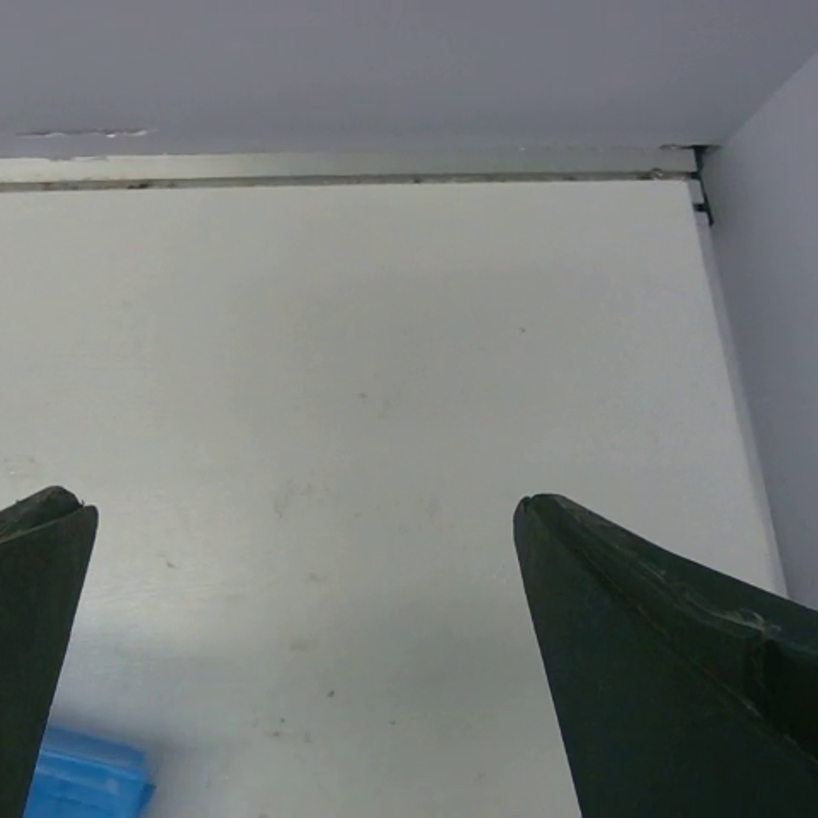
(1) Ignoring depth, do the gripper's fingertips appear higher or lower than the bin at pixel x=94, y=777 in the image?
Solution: higher
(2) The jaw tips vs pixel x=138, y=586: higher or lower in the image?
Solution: higher
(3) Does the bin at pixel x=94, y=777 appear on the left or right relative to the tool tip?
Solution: left
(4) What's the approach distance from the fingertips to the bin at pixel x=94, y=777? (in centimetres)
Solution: 0.8
